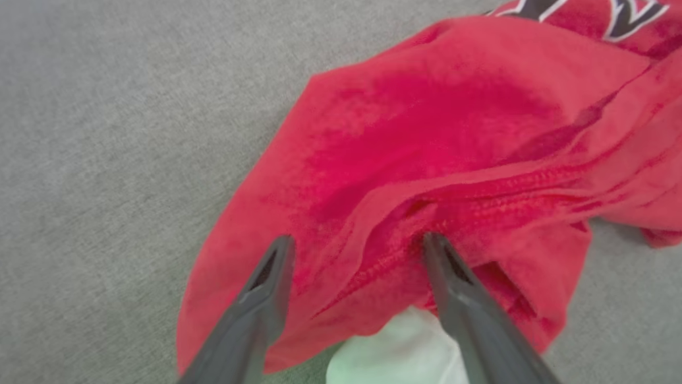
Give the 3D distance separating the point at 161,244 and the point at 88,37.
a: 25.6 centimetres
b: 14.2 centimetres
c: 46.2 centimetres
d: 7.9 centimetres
b
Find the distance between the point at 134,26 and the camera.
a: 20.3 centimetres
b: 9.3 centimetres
a
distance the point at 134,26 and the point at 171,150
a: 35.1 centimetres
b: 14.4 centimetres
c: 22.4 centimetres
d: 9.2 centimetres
d
